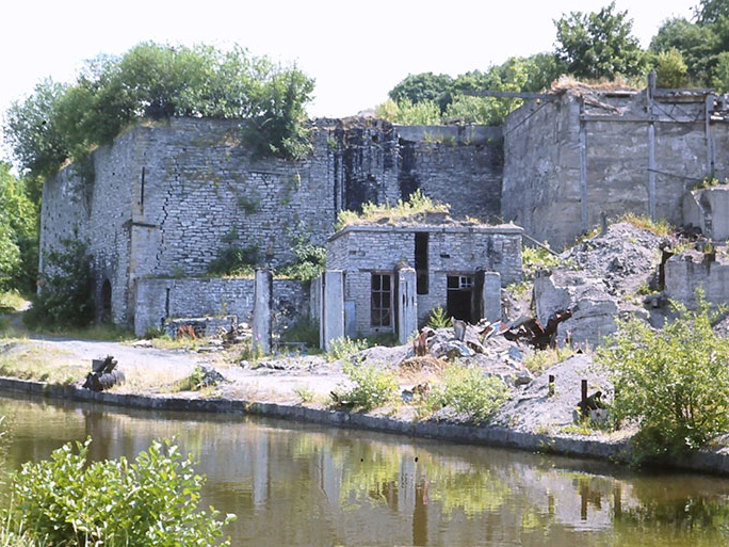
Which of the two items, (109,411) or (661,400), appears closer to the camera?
(661,400)

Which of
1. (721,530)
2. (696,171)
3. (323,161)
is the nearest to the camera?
(721,530)

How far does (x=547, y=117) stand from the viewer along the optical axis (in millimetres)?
29044

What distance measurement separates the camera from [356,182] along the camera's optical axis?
107 ft

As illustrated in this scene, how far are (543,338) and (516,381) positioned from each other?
208 inches

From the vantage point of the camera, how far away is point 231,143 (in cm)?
3215

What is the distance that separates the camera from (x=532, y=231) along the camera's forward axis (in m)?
29.5

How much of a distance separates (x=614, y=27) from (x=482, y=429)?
23000 mm

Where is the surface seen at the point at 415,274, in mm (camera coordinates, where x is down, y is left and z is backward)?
(25, -1199, -23540)

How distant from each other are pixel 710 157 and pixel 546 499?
20.1 metres

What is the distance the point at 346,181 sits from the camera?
32.8 metres

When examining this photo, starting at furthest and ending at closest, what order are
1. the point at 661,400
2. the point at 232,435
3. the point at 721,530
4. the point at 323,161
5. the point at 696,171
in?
the point at 323,161 > the point at 696,171 > the point at 232,435 > the point at 661,400 > the point at 721,530

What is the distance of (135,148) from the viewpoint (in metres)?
31.7

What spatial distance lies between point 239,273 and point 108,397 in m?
12.0

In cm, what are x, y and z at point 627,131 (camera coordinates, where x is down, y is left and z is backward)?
(-394, -731, -2750)

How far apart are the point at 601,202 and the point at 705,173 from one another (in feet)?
9.80

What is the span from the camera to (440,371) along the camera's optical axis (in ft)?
57.3

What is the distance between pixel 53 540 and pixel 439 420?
849 cm

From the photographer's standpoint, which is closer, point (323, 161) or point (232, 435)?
point (232, 435)

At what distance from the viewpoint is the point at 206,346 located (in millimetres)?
26066

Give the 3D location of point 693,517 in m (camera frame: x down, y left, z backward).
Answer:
(2.16, -2.91, -8.76)

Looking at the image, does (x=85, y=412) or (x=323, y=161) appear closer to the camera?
(x=85, y=412)

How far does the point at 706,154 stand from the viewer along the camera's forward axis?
27461 millimetres
